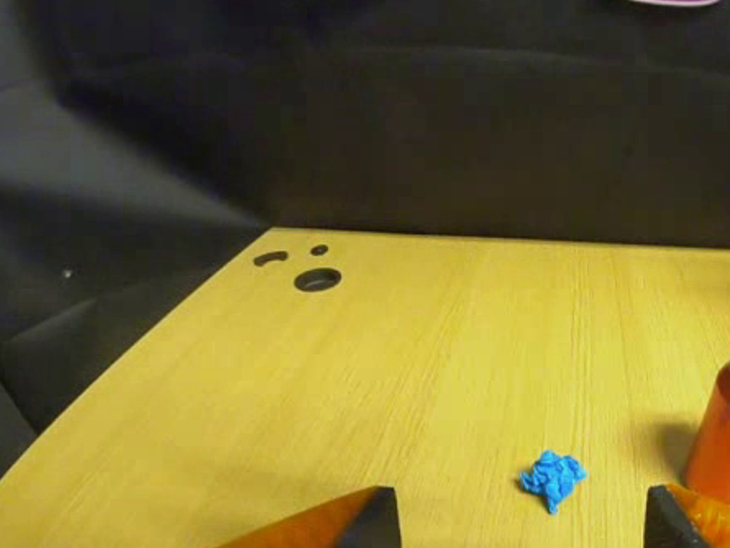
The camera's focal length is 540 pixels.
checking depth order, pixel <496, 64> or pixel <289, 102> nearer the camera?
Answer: Pixel <496, 64>.
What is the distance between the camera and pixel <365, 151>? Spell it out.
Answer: Fifty-six centimetres.
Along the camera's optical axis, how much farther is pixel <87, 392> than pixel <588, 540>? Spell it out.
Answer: Nineteen centimetres.
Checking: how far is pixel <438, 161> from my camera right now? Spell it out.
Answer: Fifty-four centimetres.
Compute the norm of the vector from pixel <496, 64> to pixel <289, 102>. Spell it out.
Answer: Twenty-two centimetres.
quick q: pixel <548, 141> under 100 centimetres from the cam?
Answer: Yep.
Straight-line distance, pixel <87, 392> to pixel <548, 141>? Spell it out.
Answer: Fifty-three centimetres.
